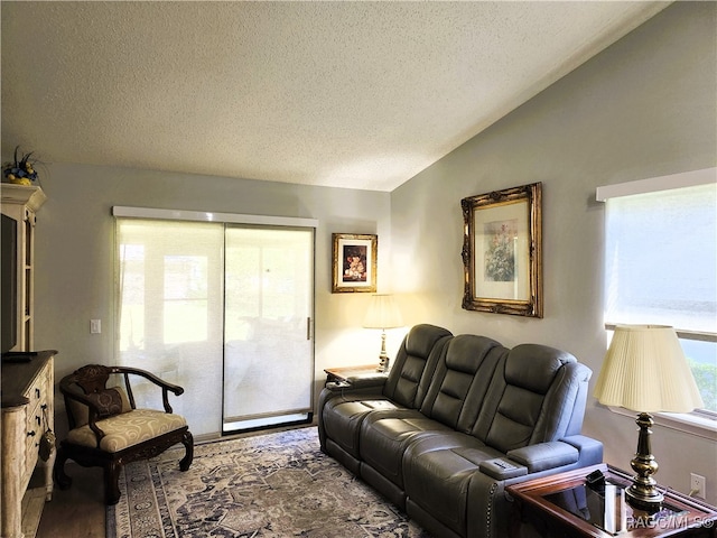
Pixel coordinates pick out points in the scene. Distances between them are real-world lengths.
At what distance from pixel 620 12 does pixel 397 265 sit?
2966 mm

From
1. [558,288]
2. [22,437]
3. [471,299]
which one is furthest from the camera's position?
[471,299]

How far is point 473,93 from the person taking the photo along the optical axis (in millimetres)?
3244

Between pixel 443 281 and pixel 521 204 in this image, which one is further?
pixel 443 281

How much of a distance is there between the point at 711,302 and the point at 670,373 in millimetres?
901

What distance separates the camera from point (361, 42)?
8.70ft

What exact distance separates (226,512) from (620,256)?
2.84 meters

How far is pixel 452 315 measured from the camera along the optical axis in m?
4.20

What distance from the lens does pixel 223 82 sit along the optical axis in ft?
9.53

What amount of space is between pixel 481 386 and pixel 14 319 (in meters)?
2.88

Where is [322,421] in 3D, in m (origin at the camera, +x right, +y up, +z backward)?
(-0.29, -1.24, -3.88)

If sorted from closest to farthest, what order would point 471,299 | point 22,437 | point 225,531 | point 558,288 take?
point 22,437
point 225,531
point 558,288
point 471,299

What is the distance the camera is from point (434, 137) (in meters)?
3.89

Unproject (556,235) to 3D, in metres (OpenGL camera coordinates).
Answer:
(1.33, 0.22, -3.22)

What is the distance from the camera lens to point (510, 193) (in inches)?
139

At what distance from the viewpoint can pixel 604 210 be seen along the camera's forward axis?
2926mm

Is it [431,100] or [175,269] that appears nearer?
[431,100]

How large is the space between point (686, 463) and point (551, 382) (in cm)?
75

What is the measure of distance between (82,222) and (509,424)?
3.45 m

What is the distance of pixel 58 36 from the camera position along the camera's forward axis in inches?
94.7

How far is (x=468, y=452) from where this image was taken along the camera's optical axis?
9.14 ft

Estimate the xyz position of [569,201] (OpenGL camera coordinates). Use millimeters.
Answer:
(1383, 444, -3141)

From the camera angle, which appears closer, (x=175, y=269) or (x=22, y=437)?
(x=22, y=437)
